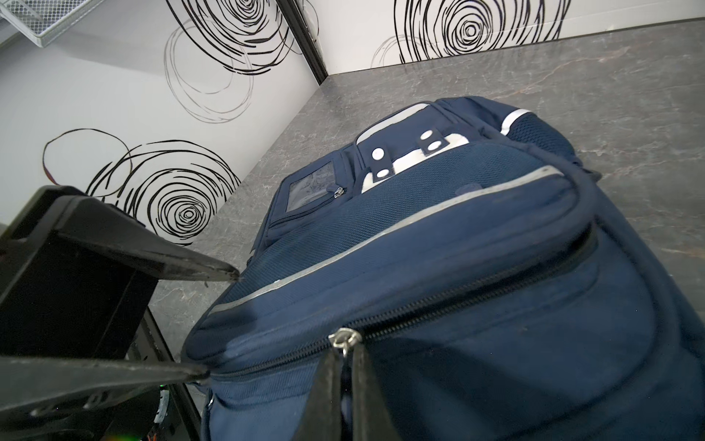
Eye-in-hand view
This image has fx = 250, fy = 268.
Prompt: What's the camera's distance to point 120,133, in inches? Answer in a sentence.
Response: The camera is separated from point 120,133 by 19.2in.

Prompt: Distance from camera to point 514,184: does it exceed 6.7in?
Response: No

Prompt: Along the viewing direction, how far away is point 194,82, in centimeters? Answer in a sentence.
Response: The camera is separated from point 194,82 by 55.9cm.

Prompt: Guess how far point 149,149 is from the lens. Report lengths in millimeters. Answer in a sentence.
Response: In this image, the depth of point 149,149 is roughly 527mm.

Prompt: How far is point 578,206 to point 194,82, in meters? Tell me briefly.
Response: Straight-line distance, point 578,206 to point 194,82: 0.694m.

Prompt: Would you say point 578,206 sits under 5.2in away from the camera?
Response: Yes

